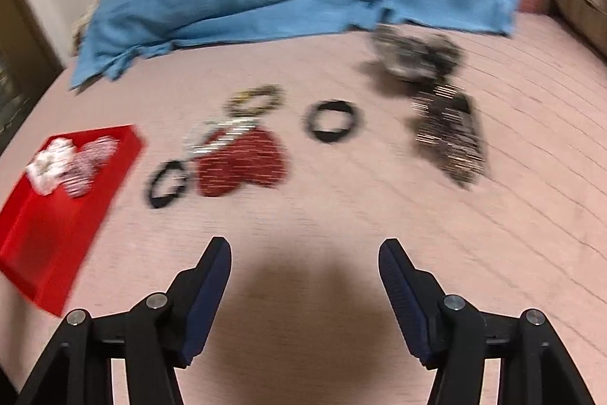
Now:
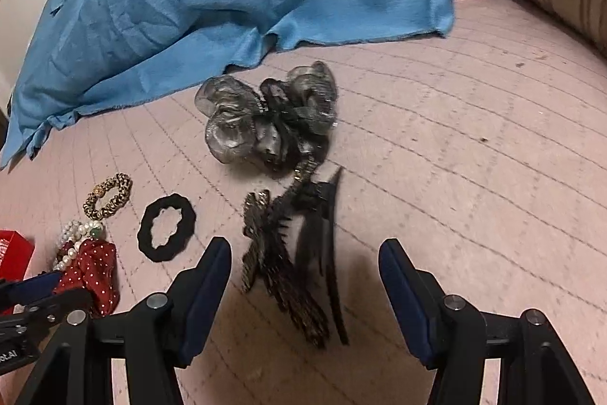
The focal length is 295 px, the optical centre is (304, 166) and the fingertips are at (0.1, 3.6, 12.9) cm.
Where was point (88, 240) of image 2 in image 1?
[241, 129]
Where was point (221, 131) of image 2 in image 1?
[400, 60]
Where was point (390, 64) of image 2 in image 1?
[473, 46]
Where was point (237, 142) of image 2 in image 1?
[411, 68]
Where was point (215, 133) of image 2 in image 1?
[394, 60]
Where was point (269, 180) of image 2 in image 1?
[414, 97]
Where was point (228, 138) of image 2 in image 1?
[402, 64]
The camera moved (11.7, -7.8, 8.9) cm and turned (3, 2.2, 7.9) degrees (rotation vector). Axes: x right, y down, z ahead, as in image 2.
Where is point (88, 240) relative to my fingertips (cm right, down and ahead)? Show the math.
In image 1: (241, 129)
Lens distortion: too large to triangulate
Estimated depth ~ 19.0 cm
Right of the camera ~ -17.9 cm
Down from the camera ~ 6.2 cm
From the fingertips = (right, down, depth) - fingertips = (-17.9, 6.2, 19.0) - (0.1, 3.6, 12.9) = (-18.0, 2.6, 6.1) cm
Between the fingers? no
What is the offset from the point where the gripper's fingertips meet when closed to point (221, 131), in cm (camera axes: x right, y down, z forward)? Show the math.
In image 1: (400, 60)
Lens distortion: too large to triangulate
Estimated depth ~ 18.2 cm
Right of the camera ~ -5.3 cm
Down from the camera ~ -2.2 cm
From the fingertips = (right, down, depth) - fingertips = (-5.3, -2.2, 18.2) - (0.1, 3.6, 12.9) = (-5.4, -5.8, 5.3) cm
Between the fingers? no
